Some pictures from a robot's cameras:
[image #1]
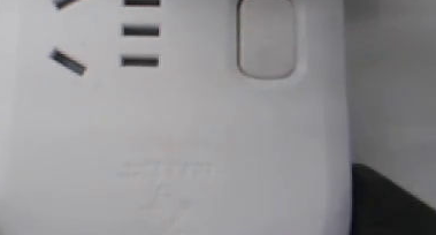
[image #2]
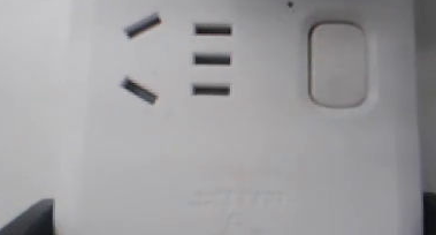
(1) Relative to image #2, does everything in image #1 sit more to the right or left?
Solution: left
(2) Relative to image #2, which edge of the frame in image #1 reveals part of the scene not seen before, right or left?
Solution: right
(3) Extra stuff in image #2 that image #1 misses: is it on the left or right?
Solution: left
